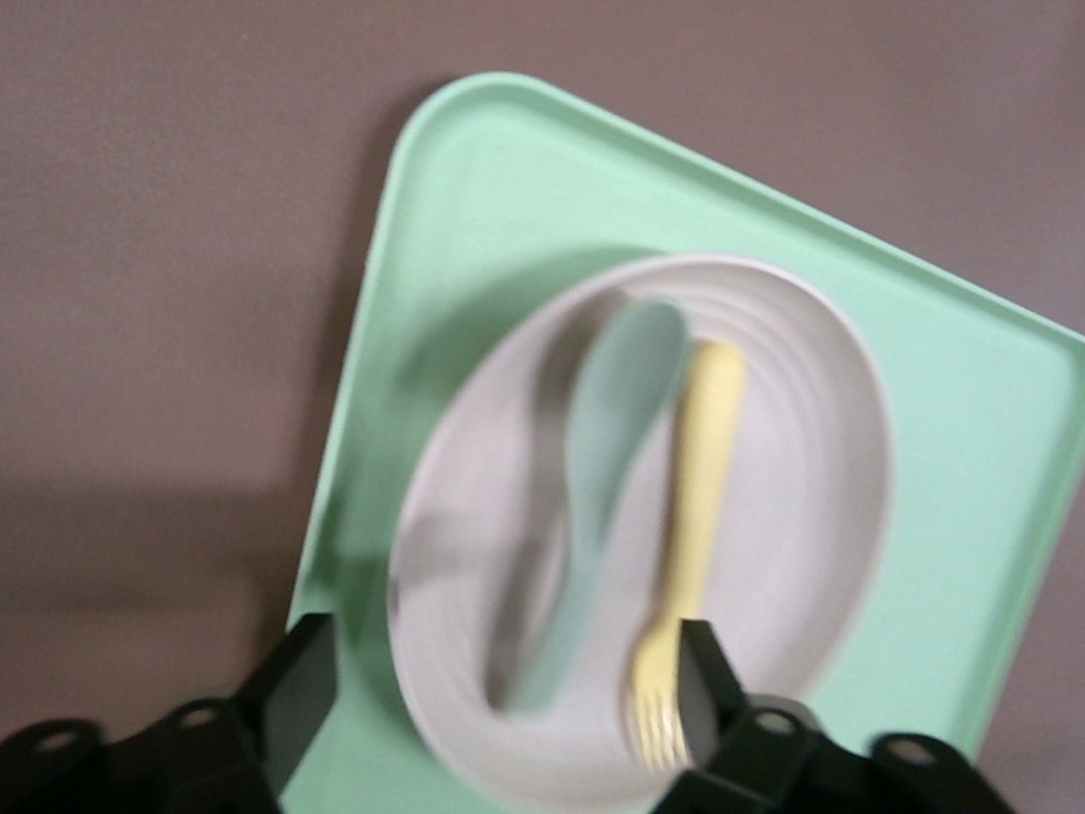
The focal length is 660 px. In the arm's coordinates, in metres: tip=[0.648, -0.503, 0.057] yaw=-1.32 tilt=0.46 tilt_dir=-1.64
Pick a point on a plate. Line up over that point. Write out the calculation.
Plate: at (480, 535)
Spot straight below the gripper: (458, 595)
Offset right in the picture: about 0.009 m
Offset up in the picture: about 0.017 m
Picture right, in the arm's axes = (cos(yaw), sin(yaw)) = (cos(-1.32), sin(-1.32)) = (0.248, -0.969)
Picture up, in the arm's axes = (-sin(yaw), cos(yaw)) = (0.969, 0.248)
Move = offset right * picture right + offset up * picture up = 0.009 * (0.248, -0.969) + 0.017 * (0.969, 0.248) = (0.019, -0.005) m
Target = tip + move = (0.648, -0.503) + (0.019, -0.005) = (0.667, -0.508) m
Distance to move = sqrt(0.019^2 + (-0.005)^2) = 0.01965 m
Lined up to begin with (within 0.02 m)? 0.01965 < 0.02, so yes
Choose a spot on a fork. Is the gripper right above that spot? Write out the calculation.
Fork: at (714, 385)
Spot straight below the gripper: (458, 595)
Offset right in the picture: about 0.093 m
Offset up in the picture: about 0.056 m
Picture right, in the arm's axes = (cos(yaw), sin(yaw)) = (cos(-1.32), sin(-1.32)) = (0.248, -0.969)
Picture up, in the arm's axes = (-sin(yaw), cos(yaw)) = (0.969, 0.248)
Move = offset right * picture right + offset up * picture up = 0.093 * (0.248, -0.969) + 0.056 * (0.969, 0.248) = (0.077, -0.076) m
Target = tip + move = (0.648, -0.503) + (0.077, -0.076) = (0.725, -0.579) m
Distance to move = sqrt(0.077^2 + (-0.076)^2) = 0.108 m
Lined up (within 0.02 m)? 0.108 >= 0.02, so no
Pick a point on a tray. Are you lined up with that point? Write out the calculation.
Tray: at (521, 190)
Spot straight below the gripper: (458, 595)
Offset right in the picture: about 0.028 m
Offset up in the picture: about 0.118 m
Picture right, in the arm's axes = (cos(yaw), sin(yaw)) = (cos(-1.32), sin(-1.32)) = (0.248, -0.969)
Picture up, in the arm's axes = (-sin(yaw), cos(yaw)) = (0.969, 0.248)
Move = offset right * picture right + offset up * picture up = 0.028 * (0.248, -0.969) + 0.118 * (0.969, 0.248) = (0.121, 0.002) m
Target = tip + move = (0.648, -0.503) + (0.121, 0.002) = (0.769, -0.501) m
Distance to move = sqrt(0.121^2 + 0.002^2) = 0.121 m
Lined up (within 0.02 m)? 0.121 >= 0.02, so no
